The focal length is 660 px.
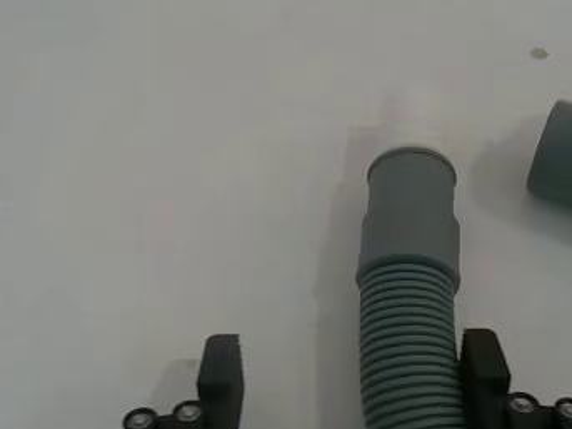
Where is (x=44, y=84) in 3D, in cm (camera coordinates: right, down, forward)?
(-6.6, -3.5, 19.0)

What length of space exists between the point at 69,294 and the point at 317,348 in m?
0.058

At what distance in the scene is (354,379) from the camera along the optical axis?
0.143 metres

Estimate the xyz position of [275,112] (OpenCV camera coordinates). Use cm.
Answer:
(-0.2, -2.8, 18.7)

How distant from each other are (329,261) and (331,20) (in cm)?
8.7

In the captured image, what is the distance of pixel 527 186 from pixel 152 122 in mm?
102

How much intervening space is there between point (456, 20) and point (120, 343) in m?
0.145

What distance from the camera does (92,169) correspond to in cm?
17.3

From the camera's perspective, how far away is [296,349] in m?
0.146

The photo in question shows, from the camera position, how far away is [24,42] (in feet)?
0.659

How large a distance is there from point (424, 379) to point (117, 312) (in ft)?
0.231

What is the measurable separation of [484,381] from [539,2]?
0.479 ft

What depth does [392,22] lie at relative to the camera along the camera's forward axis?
212 millimetres

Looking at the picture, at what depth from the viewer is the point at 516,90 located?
0.196 metres

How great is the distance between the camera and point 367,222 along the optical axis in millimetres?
151

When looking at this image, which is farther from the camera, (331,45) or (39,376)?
(331,45)

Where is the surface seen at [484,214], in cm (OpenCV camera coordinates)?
(5.2, 0.0, 16.9)

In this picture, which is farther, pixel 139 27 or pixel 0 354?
pixel 139 27

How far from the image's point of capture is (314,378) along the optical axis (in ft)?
0.468

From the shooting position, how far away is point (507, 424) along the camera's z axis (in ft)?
0.407
